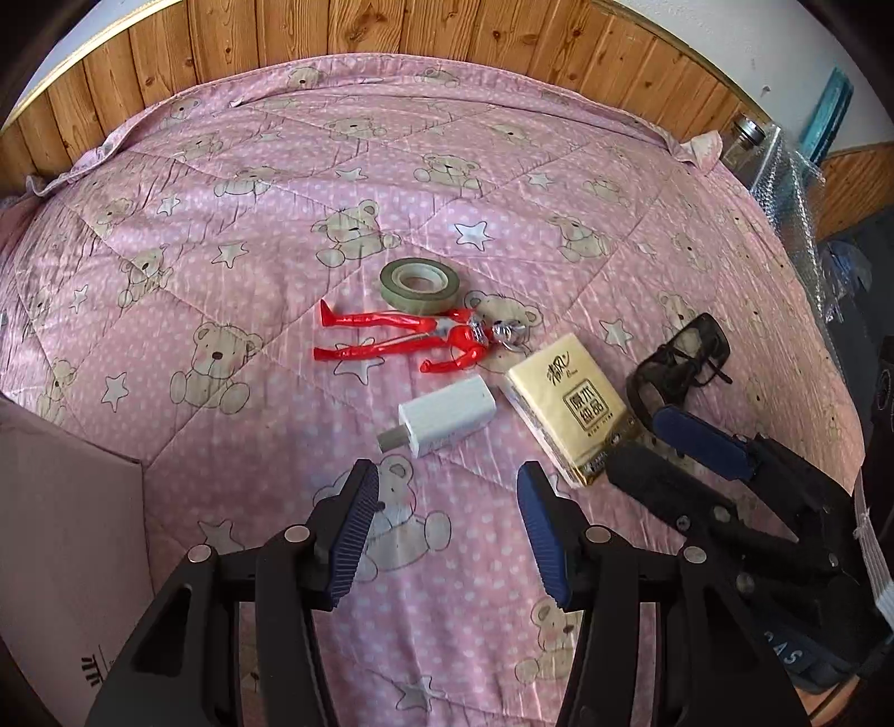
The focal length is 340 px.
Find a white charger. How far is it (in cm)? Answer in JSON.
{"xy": [442, 418], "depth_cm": 15.5}
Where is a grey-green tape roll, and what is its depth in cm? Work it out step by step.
Position in the image: (414, 301)
Endpoints: (381, 286), (459, 286)
Span in pixels = 459 - 381 = 78 px
True span: about 4.7 cm
Distance from the camera = focal length * true span / span in pixels = 340 * 4.7 / 78 = 20.5 cm
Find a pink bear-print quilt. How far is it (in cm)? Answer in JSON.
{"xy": [169, 273], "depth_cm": 18.7}
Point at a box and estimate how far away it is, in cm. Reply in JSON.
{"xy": [557, 390], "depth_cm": 17.2}
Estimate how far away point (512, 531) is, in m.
0.165
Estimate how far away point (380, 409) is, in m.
0.179
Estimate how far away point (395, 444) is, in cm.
17.3
